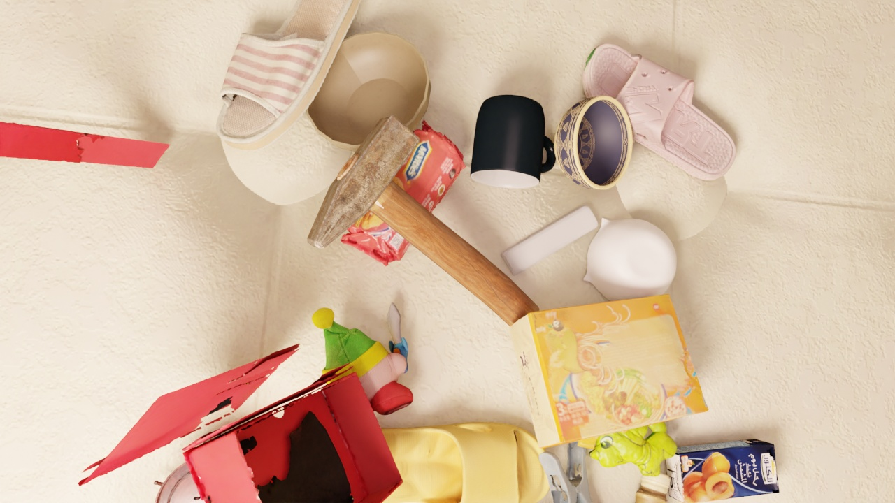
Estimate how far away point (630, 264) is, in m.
0.78
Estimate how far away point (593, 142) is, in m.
0.77
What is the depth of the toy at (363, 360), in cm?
72.8
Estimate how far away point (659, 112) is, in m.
0.79
